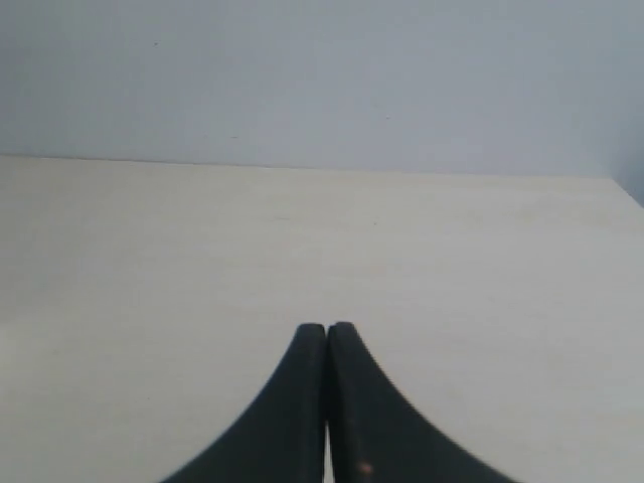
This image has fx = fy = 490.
Distance of the surface at [567, 239] from the lens? Use a full sentence.
Answer:
The camera sees the surface at [567, 239] at a depth of 57.7 cm.
quick q: the surface at [260, 328] farther from cam than the surface at [356, 120]? Answer yes or no.
Answer:
No
farther from camera: the surface at [236, 288] than the surface at [543, 32]? Answer yes or no.
Answer:
No
Which one is closer to the lens, the surface at [483, 43] or the surface at [357, 317], in this image? Use a full sentence.
Answer:
Of the surface at [483, 43] and the surface at [357, 317], the lower depth value goes to the surface at [357, 317].
Straight-line distance, the surface at [357, 317] to the surface at [236, 288]? Reply in plain English.
Answer:
Straight-line distance, the surface at [357, 317] to the surface at [236, 288]: 12.1 cm.
